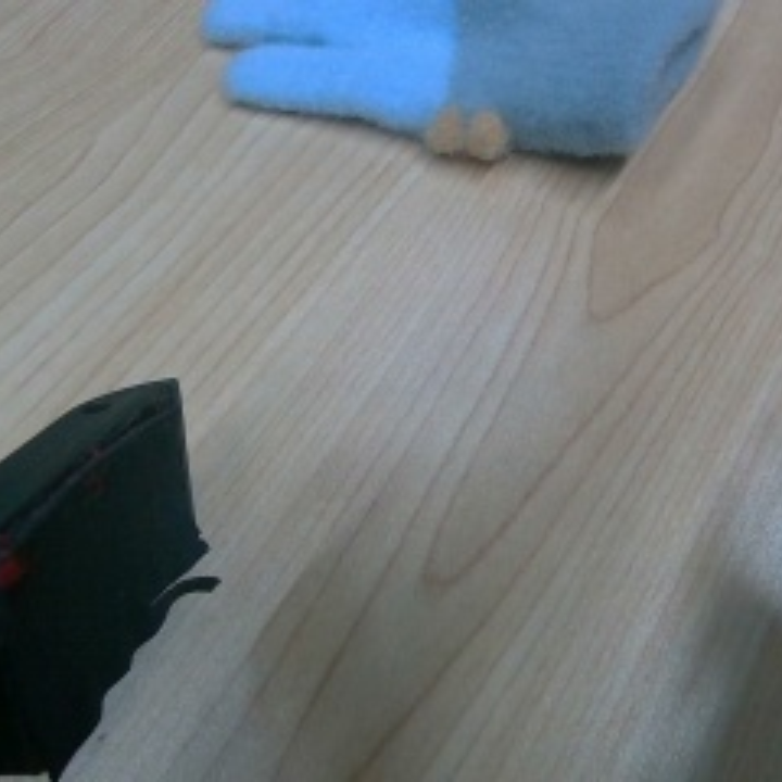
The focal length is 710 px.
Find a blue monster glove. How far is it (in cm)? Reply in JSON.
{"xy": [490, 76], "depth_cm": 15.5}
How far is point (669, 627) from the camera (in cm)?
10.6
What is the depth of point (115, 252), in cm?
15.3
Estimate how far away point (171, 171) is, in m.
0.165
